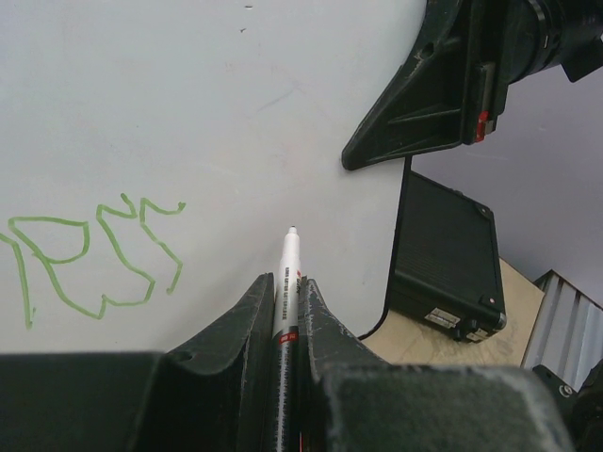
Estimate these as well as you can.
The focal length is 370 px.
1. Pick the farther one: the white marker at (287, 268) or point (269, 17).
Point (269, 17)
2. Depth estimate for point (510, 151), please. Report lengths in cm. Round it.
About 54 centimetres
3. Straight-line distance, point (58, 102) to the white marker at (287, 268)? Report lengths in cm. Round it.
About 12 centimetres
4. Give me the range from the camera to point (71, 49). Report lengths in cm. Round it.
About 15 centimetres
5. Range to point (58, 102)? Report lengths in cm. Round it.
About 15 centimetres
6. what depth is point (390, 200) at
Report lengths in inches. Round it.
About 11 inches
